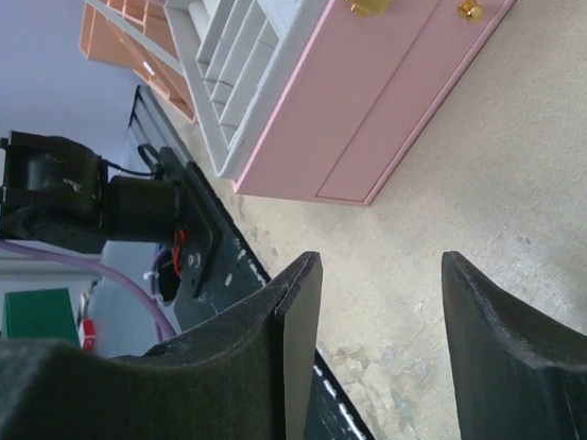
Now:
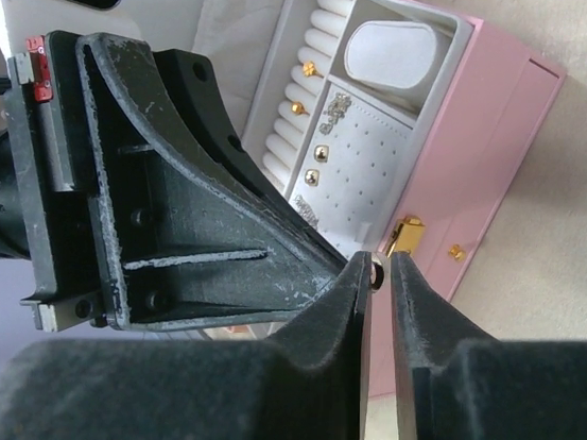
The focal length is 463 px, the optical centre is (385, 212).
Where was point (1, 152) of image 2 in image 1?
moved
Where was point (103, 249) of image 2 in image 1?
out of view
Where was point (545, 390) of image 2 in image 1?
on the gripper
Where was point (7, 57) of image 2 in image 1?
out of view
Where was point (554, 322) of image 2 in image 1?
[585, 121]
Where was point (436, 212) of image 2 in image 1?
out of view
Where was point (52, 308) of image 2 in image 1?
moved
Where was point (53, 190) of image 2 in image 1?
moved
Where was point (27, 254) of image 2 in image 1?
moved
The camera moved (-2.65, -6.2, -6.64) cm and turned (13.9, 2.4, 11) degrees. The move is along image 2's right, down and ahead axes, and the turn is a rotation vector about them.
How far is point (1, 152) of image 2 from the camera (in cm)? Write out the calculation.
Match in image 1: it moved, so can't triangulate
Estimated depth ≈ 16.9 cm
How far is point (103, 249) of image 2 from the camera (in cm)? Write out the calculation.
Match in image 1: out of view, so can't triangulate
Estimated depth ≈ 15.5 cm
